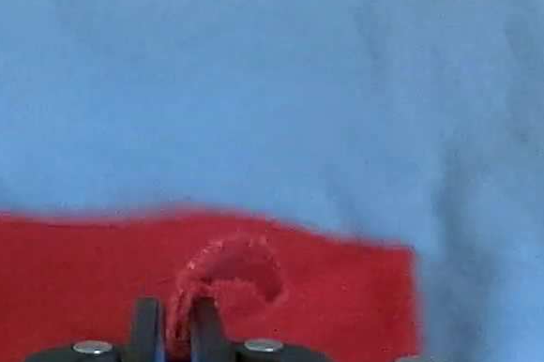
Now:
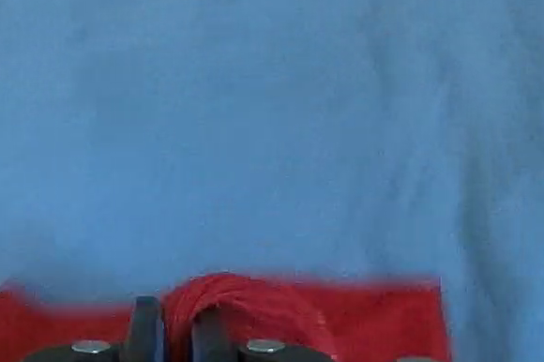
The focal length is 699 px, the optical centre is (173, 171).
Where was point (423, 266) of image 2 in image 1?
[397, 230]
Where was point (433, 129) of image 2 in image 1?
[422, 116]
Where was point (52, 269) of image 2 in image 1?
[1, 179]
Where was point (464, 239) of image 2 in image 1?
[445, 216]
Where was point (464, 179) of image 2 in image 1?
[449, 164]
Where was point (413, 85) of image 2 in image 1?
[405, 76]
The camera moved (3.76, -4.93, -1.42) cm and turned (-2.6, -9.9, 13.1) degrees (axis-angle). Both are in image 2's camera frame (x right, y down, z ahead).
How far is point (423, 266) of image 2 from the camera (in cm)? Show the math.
Same point in image 1: (397, 230)
Lens distortion: too large to triangulate
Depth by eye ≈ 25.6 cm
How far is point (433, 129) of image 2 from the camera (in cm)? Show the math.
Same point in image 1: (422, 116)
Lens distortion: too large to triangulate
Depth by eye ≈ 28.8 cm
